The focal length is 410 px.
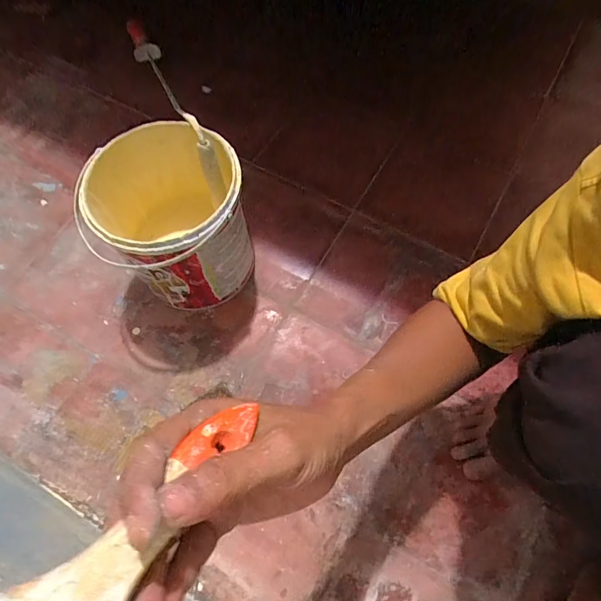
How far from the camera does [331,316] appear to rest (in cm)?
58.4

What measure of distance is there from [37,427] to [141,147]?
38.7 cm

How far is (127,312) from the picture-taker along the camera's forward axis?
1.948 feet

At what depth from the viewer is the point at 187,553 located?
0.589 ft

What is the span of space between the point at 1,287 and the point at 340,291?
0.513 meters

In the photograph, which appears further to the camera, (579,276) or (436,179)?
(436,179)

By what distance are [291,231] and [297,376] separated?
0.231 m

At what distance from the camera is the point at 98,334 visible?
1.911ft

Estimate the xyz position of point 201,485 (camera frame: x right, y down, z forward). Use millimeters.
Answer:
(-39, 74, 163)

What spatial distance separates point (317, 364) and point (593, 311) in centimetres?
36.7

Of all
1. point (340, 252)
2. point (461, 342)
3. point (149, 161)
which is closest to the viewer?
point (461, 342)

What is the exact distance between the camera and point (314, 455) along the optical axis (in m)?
0.198

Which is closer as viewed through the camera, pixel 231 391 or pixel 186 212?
pixel 231 391

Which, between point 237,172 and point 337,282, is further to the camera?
point 337,282

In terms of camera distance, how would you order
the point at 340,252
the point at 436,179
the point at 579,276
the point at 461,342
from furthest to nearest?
the point at 436,179 → the point at 340,252 → the point at 461,342 → the point at 579,276

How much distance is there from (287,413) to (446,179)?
623mm

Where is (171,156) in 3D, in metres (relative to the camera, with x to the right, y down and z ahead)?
(-0.175, -0.196, 0.553)

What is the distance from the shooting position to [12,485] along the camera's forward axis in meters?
0.461

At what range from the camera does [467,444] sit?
50.4 cm

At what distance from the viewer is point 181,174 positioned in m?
0.592

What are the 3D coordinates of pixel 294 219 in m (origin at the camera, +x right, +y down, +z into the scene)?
(-0.010, -0.128, 0.646)

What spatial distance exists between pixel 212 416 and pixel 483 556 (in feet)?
1.449

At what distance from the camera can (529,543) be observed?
18.54 inches
